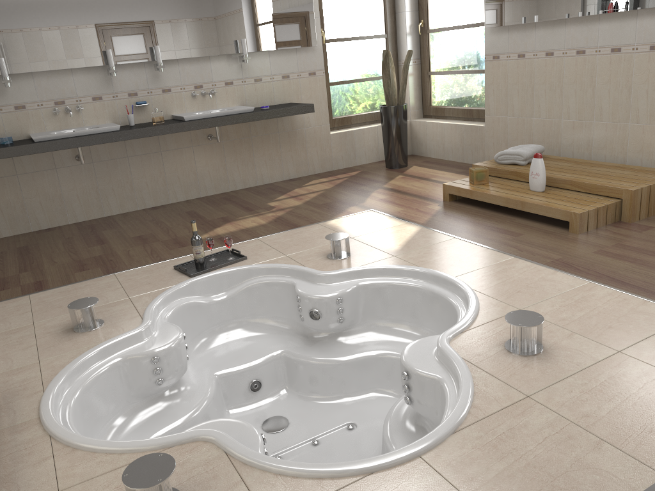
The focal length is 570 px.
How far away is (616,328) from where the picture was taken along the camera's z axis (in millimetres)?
2388

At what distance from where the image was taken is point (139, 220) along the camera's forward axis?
16.2ft

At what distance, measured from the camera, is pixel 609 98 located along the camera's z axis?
14.3 ft

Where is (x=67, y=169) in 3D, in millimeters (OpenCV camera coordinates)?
(-2264, -665, 4938)

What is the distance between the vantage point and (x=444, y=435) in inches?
71.8

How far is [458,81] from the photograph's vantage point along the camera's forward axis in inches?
237

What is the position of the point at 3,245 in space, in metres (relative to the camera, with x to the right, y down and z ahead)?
(-2.61, 0.00, 4.57)

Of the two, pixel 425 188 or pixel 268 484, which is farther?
pixel 425 188

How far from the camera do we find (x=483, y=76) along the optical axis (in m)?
5.69

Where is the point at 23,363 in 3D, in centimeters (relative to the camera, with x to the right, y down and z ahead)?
(-140, 54, 260)

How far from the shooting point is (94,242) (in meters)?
4.40

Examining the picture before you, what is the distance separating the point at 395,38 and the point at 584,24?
97.0 inches

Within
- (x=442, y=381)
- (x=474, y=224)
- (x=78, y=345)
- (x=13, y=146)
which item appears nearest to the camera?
(x=442, y=381)

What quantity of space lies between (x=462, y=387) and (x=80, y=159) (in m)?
3.90

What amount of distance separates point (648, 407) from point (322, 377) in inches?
67.3

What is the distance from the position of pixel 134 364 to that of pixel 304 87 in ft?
12.8

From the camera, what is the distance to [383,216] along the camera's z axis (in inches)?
171

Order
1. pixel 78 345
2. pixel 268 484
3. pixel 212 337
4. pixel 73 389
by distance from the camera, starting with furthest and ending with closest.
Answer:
pixel 212 337 → pixel 78 345 → pixel 73 389 → pixel 268 484

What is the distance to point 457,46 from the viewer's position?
19.4 feet

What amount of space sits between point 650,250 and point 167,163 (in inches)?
159

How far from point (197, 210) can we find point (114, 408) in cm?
265

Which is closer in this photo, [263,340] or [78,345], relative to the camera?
[78,345]

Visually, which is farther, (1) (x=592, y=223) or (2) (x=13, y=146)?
(2) (x=13, y=146)
